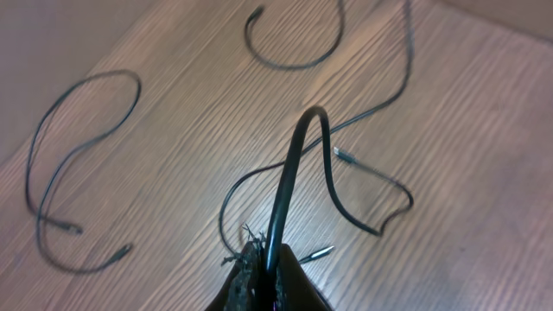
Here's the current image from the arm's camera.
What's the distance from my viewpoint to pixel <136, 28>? Roughly 53.2cm from the viewpoint.
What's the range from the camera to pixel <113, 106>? 48.5cm or so.
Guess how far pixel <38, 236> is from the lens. Roughly 43.5cm.
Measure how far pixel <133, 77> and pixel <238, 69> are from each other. 19.6cm
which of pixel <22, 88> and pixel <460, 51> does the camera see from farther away Pixel <22, 88>, I'd say.
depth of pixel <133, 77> Close to 49.7cm.
